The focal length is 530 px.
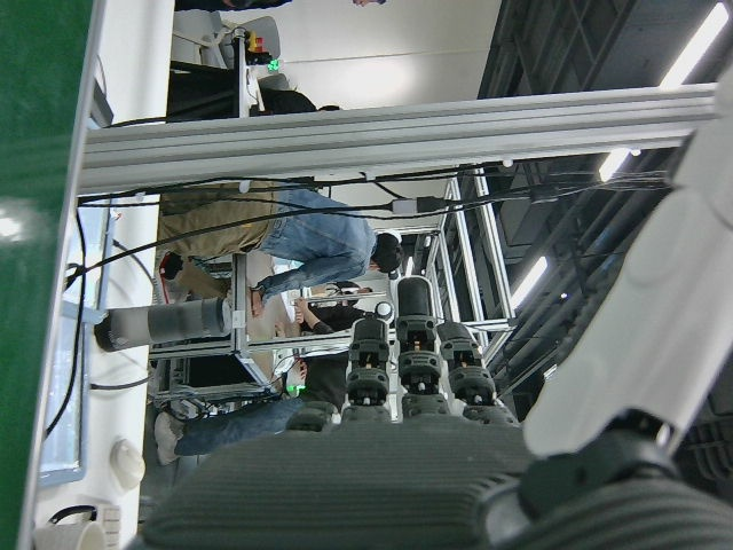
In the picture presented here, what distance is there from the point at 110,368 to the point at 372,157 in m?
0.557

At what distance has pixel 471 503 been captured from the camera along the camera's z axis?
0.236ft

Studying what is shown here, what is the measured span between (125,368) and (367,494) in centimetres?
87.8

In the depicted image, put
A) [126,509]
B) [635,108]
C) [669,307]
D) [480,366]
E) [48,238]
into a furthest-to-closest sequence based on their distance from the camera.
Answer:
[126,509]
[635,108]
[48,238]
[480,366]
[669,307]

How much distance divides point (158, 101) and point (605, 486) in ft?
3.756

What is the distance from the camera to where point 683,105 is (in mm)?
569

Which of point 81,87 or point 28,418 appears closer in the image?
point 28,418

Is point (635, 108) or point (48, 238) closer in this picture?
point (48, 238)

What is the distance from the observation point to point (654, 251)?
6.5 centimetres

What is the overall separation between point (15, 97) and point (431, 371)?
243mm

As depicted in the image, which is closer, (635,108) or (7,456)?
(7,456)

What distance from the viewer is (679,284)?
63mm

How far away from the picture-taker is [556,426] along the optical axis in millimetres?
70

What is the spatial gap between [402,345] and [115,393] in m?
0.737

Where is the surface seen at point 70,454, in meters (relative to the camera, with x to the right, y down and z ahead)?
(-0.388, 0.229, 0.690)

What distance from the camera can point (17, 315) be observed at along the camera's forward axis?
9.88 inches

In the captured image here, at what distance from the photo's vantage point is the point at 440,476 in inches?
3.10

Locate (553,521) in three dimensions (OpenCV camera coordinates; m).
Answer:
(0.021, 0.028, 0.061)

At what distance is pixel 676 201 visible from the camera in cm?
6.6

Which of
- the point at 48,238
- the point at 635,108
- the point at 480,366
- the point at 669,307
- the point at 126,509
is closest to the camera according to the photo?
the point at 669,307

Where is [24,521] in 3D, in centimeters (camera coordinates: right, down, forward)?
(-15.6, 11.0, 23.9)

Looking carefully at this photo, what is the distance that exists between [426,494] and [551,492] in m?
0.017

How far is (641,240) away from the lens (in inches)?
2.64
